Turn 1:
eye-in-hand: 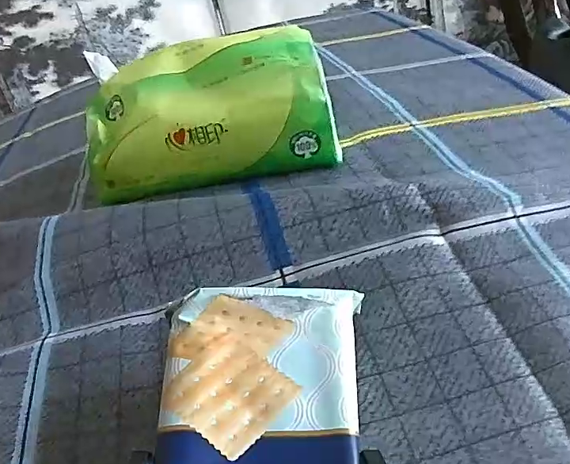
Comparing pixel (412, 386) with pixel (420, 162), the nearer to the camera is pixel (412, 386).
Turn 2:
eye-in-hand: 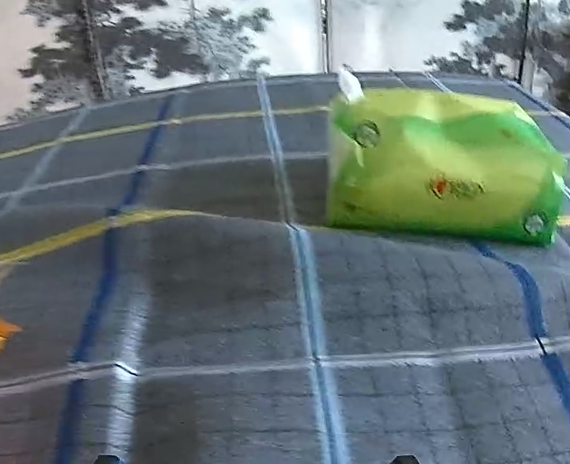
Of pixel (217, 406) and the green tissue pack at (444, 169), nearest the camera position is pixel (217, 406).
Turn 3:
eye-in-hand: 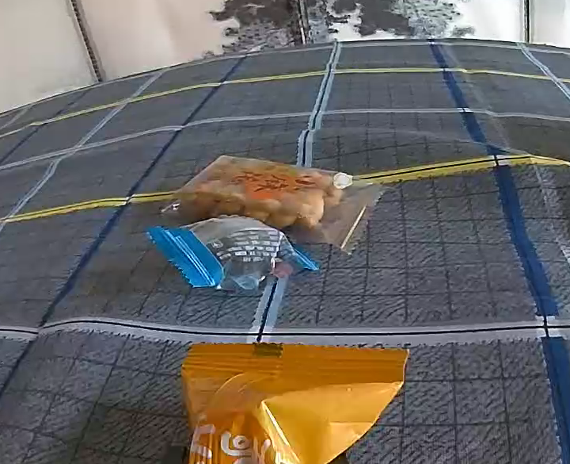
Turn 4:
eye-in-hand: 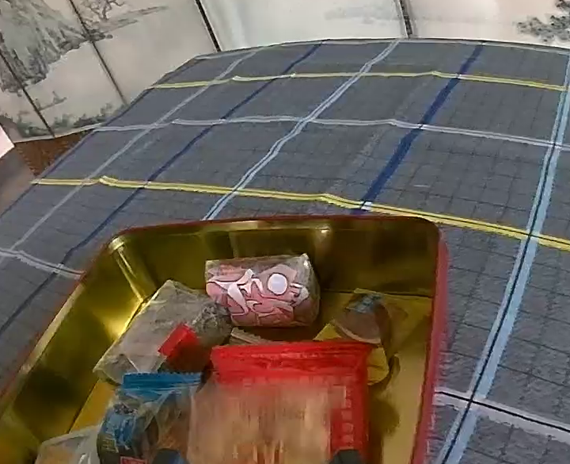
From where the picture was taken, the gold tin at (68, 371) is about 22 cm away.
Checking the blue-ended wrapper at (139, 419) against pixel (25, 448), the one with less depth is the blue-ended wrapper at (139, 419).
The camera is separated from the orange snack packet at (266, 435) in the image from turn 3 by 10 cm.
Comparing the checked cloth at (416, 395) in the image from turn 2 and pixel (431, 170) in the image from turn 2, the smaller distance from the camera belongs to the checked cloth at (416, 395) in the image from turn 2.
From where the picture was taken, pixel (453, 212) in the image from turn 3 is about 22 cm away.
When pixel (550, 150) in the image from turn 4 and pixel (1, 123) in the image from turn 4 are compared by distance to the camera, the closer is pixel (550, 150) in the image from turn 4.
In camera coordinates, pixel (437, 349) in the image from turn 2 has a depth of 19 cm.
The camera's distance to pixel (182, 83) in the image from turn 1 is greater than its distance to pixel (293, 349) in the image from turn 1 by 12 cm.
